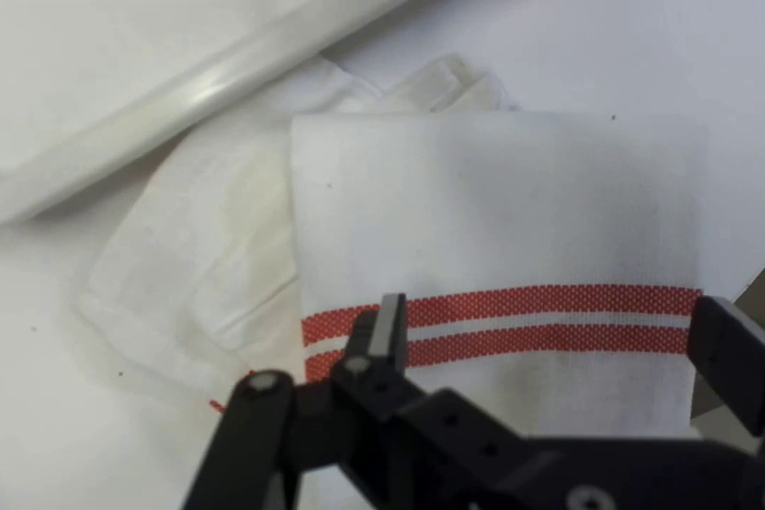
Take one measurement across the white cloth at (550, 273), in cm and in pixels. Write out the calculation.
Actual span ≈ 15.4 cm
Opposite edges: (297, 265), (695, 278)
Apparent span = √((695 - 297)² + (278 - 265)²) = 398 px
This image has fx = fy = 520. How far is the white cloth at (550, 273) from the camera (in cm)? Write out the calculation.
Depth = focal length · actual span / apparent span = 520 · 15.4 / 398 = 20.1 cm
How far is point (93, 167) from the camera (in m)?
0.176
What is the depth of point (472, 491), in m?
0.081
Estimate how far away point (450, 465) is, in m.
0.084
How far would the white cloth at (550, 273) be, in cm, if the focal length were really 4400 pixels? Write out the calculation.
Depth = focal length · actual span / apparent span = 4400 · 15.4 / 398 = 170.3 cm
